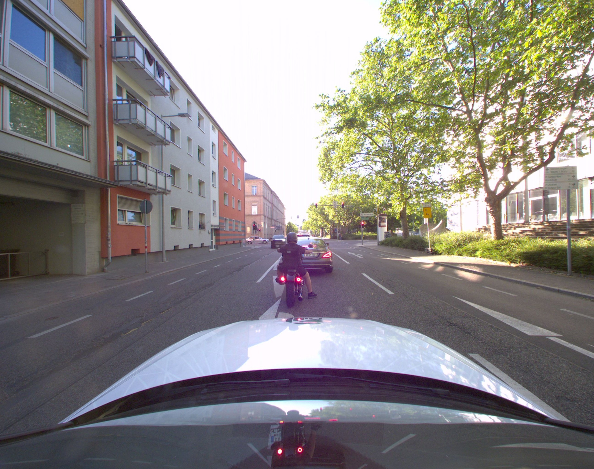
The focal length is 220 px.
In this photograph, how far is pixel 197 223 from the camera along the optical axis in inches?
697

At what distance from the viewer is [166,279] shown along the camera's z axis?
8375mm

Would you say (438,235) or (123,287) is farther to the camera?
(438,235)

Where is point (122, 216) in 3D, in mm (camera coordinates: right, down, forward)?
(-8770, -801, 10939)

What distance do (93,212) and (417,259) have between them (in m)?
16.3

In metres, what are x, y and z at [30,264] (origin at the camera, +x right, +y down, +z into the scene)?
(-11.09, 1.27, 9.10)

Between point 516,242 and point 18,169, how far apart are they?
18.8 m

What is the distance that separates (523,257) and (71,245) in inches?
720

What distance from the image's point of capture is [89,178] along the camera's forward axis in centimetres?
804

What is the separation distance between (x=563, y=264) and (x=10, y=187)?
18286 mm

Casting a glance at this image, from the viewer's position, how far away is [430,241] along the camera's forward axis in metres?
15.4

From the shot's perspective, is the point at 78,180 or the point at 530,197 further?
the point at 530,197

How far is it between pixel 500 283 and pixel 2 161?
571 inches

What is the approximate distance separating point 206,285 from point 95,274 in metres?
5.77

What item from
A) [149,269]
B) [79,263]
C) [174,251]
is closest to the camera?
[79,263]

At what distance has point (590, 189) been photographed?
17016 millimetres

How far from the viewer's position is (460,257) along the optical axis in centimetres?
1241

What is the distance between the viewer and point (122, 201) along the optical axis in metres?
10.9

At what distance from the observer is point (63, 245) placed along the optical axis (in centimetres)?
910

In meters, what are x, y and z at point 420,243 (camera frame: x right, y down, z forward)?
(8.98, 0.73, 16.67)

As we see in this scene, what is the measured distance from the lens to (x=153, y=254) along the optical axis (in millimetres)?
12766

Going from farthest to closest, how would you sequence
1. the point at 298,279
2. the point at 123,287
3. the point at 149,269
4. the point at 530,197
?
the point at 530,197 > the point at 149,269 > the point at 123,287 > the point at 298,279

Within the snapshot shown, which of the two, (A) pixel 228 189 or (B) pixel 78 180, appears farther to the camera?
(A) pixel 228 189
